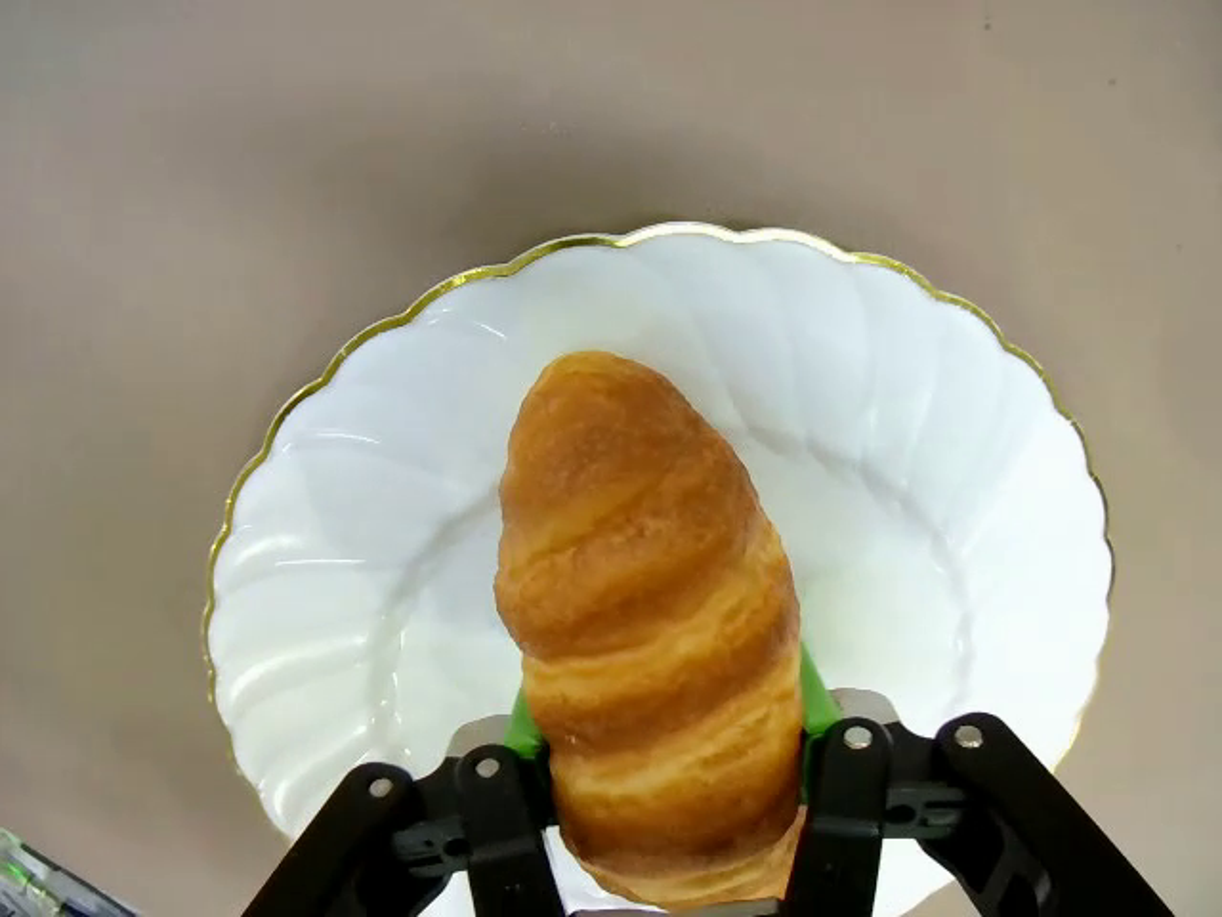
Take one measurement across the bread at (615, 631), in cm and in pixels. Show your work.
Physical span ≈ 4.7 cm
Endpoints: (515, 643), (798, 610)
Span in the image = √((798 − 515)² + (643 − 610)²) = 285 px
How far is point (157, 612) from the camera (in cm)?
14.9
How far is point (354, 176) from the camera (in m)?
0.119
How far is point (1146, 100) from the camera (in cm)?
11.4
